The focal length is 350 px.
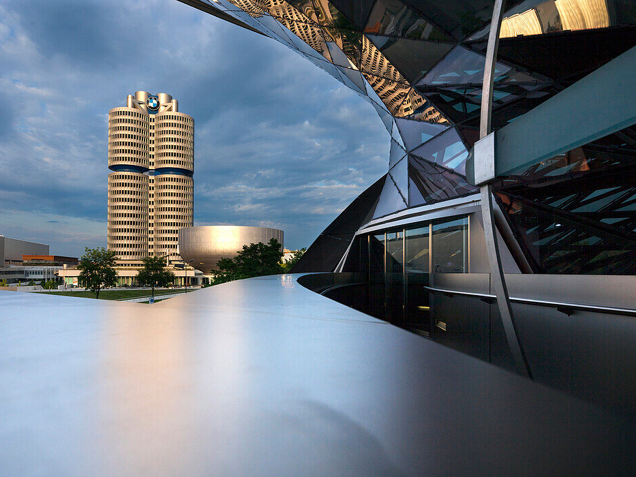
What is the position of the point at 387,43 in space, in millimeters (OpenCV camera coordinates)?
(2130, -5995, 10667)

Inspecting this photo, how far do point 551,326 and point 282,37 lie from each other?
16520 mm

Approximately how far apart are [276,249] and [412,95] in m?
27.4

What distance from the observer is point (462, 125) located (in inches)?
395

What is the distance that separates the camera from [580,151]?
5686 millimetres

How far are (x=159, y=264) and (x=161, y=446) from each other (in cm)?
5891

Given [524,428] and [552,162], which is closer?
[524,428]

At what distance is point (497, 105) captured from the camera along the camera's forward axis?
6.81 metres

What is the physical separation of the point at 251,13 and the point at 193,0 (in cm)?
1147

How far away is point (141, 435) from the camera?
1.05 metres

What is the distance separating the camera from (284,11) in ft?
44.5

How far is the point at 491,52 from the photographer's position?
4137mm

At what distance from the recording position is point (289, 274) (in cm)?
1515

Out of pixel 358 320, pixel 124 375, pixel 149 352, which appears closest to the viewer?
pixel 124 375

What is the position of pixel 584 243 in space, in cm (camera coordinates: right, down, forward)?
(455, 9, 598)

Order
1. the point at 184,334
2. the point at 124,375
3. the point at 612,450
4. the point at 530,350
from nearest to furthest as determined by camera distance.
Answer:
1. the point at 612,450
2. the point at 124,375
3. the point at 184,334
4. the point at 530,350

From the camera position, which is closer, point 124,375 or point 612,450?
point 612,450

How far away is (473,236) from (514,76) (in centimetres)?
509

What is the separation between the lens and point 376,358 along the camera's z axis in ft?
6.59

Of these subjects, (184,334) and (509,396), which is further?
(184,334)

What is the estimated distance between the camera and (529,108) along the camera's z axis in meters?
6.33

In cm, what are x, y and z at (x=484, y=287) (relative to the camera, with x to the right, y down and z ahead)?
(409, 120, 858)

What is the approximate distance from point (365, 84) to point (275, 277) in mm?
9337
